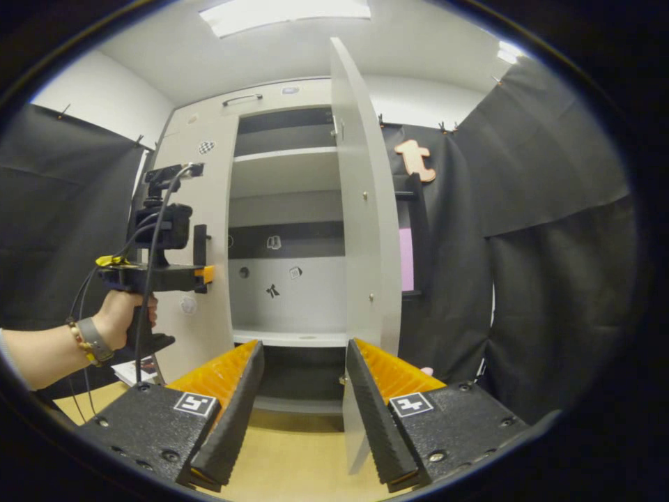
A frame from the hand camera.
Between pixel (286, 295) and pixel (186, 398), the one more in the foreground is pixel (186, 398).
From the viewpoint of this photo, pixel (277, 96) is 47 cm away.
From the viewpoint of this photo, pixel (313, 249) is 75 cm away.
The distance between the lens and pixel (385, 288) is 15 cm.
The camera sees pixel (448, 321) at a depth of 85 cm.
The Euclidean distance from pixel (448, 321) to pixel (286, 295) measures 71 cm.
